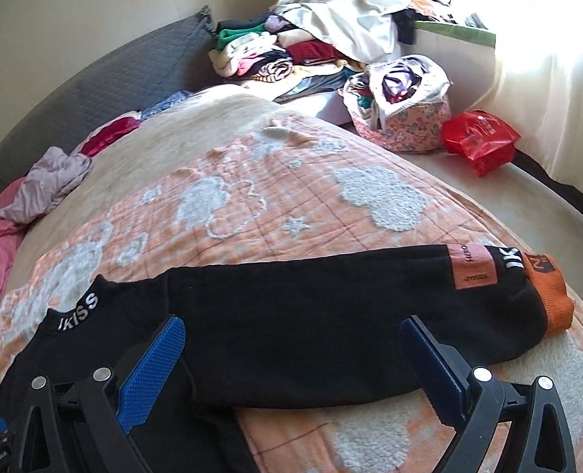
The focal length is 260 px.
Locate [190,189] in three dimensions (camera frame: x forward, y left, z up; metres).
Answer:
(0.437, 0.178, 0.084)

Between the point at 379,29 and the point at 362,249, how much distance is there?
1.643 meters

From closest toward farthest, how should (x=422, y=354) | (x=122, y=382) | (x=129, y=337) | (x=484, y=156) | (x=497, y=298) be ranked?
(x=122, y=382)
(x=422, y=354)
(x=497, y=298)
(x=129, y=337)
(x=484, y=156)

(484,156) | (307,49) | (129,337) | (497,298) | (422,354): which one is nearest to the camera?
(422,354)

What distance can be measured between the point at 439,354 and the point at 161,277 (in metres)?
0.287

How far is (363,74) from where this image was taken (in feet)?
4.000

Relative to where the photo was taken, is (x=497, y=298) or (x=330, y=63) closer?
(x=497, y=298)

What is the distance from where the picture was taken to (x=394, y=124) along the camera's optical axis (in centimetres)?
111.1

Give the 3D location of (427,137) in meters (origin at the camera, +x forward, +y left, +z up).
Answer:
(1.121, -0.672, 0.499)

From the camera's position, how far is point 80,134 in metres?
1.331

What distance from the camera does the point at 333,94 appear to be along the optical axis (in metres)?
1.360

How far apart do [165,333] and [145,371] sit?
2.2 cm

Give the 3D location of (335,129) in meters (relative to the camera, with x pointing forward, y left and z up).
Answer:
(0.506, -0.089, 0.222)

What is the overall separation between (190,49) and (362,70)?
1181mm

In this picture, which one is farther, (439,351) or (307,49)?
(307,49)

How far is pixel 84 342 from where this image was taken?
0.232 meters

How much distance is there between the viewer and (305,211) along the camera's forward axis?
0.316 metres

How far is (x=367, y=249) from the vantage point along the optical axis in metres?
0.250

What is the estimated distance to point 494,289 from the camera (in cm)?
16.8

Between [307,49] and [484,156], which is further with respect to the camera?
[307,49]

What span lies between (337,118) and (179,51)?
121.7 cm

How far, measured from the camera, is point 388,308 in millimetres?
194

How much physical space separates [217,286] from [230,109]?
2.411ft
